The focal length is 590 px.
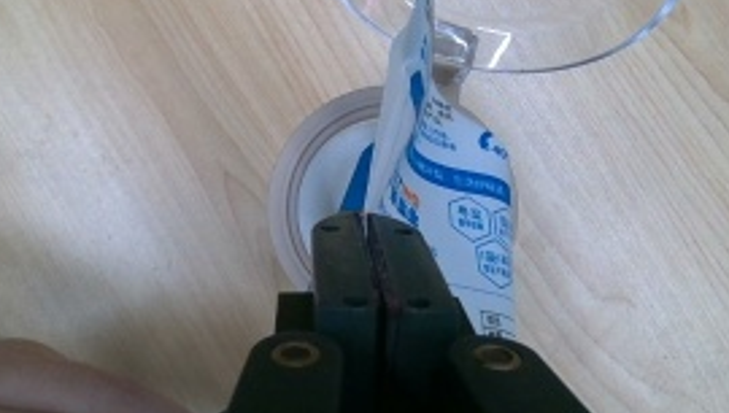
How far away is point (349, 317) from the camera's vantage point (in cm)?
8.0

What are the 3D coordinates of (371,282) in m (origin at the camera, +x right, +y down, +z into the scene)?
(0.001, 0.011, 0.088)

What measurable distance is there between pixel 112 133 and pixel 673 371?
28.7 cm

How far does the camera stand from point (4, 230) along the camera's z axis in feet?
0.875

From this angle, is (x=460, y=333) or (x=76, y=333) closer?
(x=460, y=333)

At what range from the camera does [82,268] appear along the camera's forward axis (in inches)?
10.54

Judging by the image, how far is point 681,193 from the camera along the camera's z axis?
288mm

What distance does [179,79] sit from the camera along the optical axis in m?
0.278

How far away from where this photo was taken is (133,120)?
27.5 cm

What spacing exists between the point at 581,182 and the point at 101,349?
0.789 feet

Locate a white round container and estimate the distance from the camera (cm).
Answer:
[317,182], 18.5 cm

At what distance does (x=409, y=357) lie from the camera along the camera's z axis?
81mm

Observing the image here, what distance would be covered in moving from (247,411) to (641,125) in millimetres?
275

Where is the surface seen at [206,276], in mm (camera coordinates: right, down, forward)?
(-75, 33, 271)

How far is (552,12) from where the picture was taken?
0.291 meters

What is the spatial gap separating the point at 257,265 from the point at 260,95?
0.081 metres

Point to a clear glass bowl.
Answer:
[603,20]

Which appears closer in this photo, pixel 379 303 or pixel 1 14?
pixel 379 303
